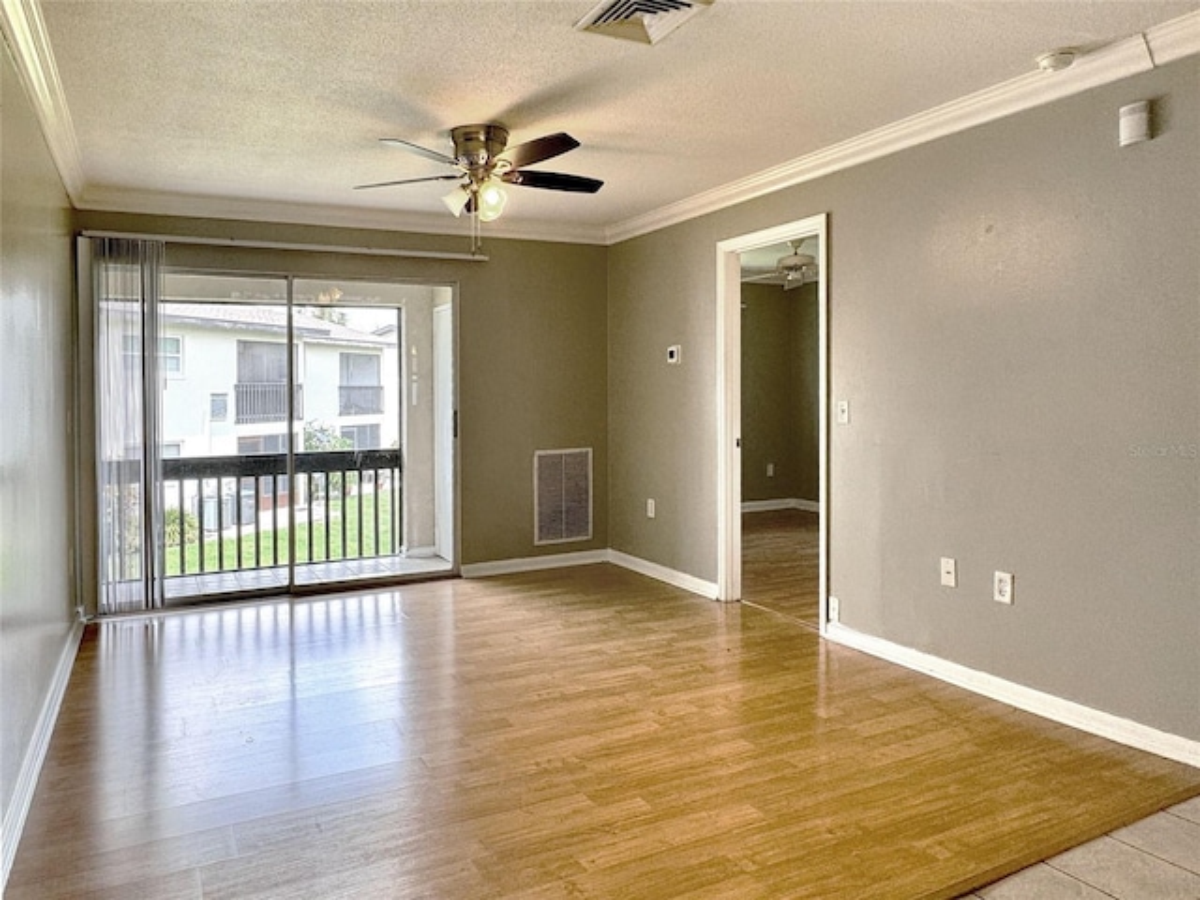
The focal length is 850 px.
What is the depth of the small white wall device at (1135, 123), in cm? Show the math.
Edges: (1134, 102), (1134, 144)
True span ~ 14.8 cm
Span in pixels = 144 - 102 = 42 px
Depth = focal length * true span / span in pixels = 850 * 14.8 / 42 = 299.5 cm
